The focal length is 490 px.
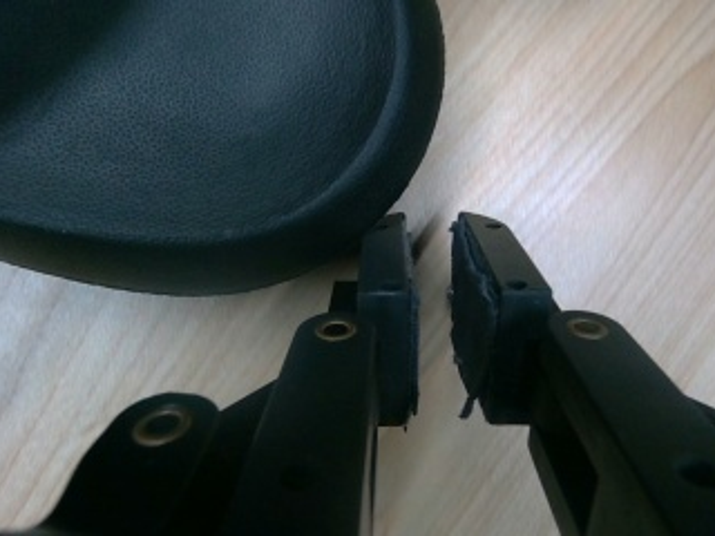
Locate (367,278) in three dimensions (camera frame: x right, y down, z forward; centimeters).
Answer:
(0.2, 0.2, 7.4)

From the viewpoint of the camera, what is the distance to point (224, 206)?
76 millimetres

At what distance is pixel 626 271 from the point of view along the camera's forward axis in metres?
0.110

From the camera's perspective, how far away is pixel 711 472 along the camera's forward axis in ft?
0.158

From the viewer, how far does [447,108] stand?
11.0 centimetres

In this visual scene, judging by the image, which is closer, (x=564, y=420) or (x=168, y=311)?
(x=564, y=420)

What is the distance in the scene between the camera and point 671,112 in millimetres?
110

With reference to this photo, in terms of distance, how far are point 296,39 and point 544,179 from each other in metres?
0.064

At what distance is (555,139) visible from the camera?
11.0cm

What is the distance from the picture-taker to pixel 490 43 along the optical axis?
4.33 inches

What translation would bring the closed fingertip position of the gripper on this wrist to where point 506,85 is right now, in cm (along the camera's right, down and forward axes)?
(2.1, -3.8, 0.3)

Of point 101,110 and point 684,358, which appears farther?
point 684,358

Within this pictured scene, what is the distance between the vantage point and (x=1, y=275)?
10.9 centimetres

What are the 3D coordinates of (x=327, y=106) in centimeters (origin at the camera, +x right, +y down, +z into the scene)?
(-0.5, -2.6, 7.8)

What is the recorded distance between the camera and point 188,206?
0.250 feet

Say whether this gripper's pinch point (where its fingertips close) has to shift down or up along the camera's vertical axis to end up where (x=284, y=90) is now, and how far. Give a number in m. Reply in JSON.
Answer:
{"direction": "up", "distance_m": 0.024}

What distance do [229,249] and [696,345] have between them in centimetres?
10.9

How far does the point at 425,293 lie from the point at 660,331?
2.32 inches

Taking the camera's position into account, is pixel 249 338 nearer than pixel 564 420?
No

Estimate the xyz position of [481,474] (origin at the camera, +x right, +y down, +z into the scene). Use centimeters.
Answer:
(2.9, 4.8, 11.0)

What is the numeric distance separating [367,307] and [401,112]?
0.031m

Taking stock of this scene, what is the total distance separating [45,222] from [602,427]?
7.9cm

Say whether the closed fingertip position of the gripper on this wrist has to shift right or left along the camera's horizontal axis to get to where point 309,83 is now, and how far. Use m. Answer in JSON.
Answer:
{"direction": "left", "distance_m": 0.021}

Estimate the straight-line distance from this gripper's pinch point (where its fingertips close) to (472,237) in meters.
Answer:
0.019

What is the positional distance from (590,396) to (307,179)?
2.02 inches
